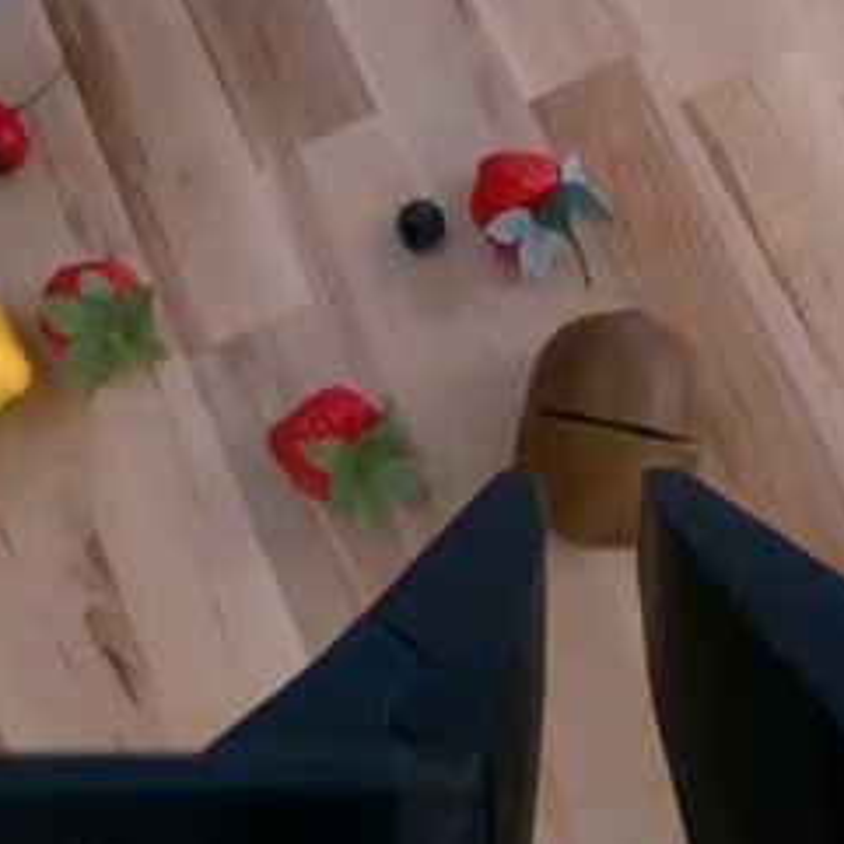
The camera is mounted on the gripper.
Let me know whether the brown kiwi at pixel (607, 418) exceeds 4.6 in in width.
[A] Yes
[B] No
B
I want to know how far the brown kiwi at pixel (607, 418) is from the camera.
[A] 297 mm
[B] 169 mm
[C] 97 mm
A
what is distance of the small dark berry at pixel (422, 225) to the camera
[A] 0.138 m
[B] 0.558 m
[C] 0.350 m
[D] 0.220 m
C
